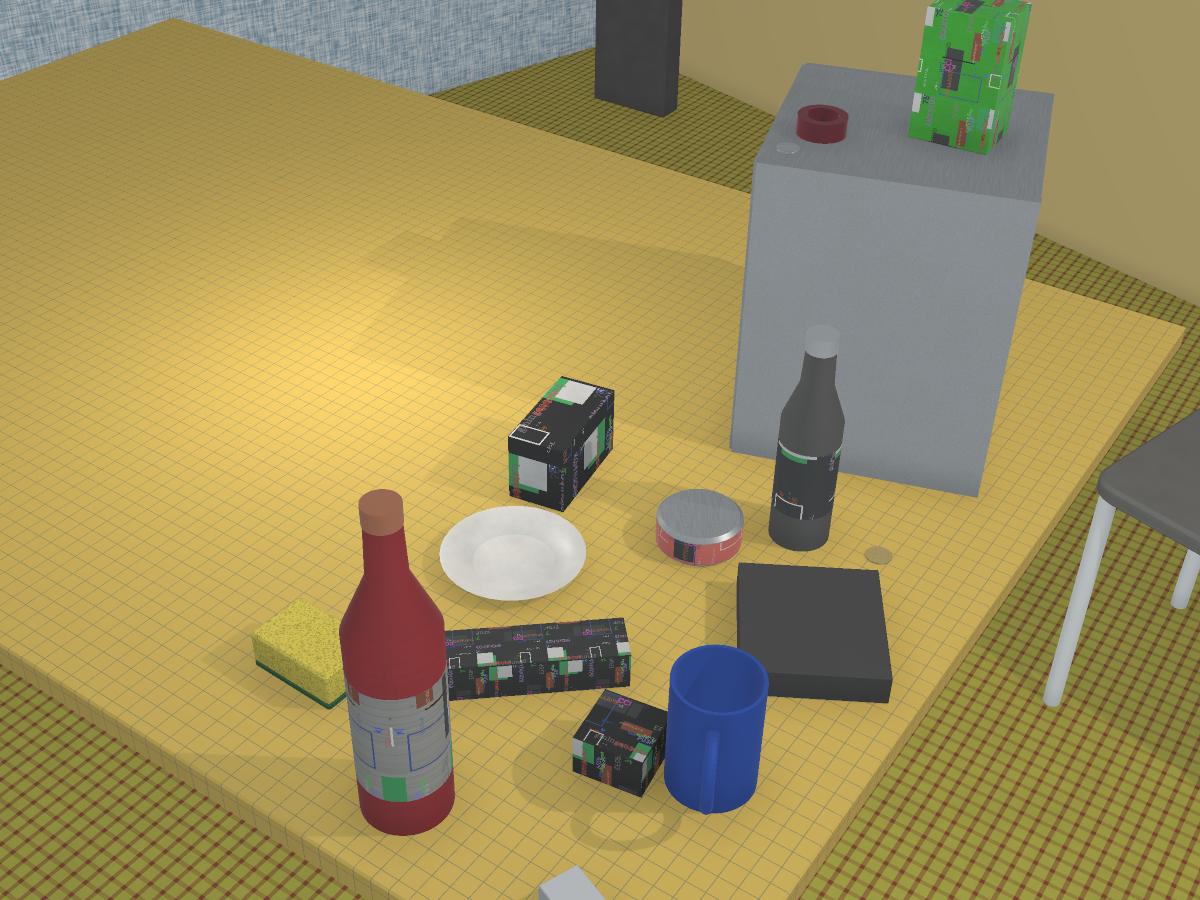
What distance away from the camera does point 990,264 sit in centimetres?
134.7

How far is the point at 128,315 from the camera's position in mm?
1759

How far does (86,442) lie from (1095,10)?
2.72m

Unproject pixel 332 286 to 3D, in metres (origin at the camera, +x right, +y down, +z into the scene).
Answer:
(-0.335, -0.205, 1.823)

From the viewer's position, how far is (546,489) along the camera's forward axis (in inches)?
57.38

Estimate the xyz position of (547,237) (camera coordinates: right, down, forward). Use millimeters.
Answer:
(-70, -283, 1938)

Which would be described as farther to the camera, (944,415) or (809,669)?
(944,415)

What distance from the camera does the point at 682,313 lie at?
5.856 ft

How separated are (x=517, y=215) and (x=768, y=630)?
0.89 meters

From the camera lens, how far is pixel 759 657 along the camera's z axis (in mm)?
1260

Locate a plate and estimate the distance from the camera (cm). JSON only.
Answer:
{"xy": [512, 553], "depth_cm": 140.7}

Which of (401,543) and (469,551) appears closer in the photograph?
(401,543)

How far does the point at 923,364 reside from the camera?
1.43 meters

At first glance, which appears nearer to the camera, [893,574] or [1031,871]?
[893,574]

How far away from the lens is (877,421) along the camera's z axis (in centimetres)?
148.0

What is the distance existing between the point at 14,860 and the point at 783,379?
139.9 cm

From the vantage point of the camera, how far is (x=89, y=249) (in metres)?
1.89

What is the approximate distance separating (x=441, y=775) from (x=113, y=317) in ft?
2.91
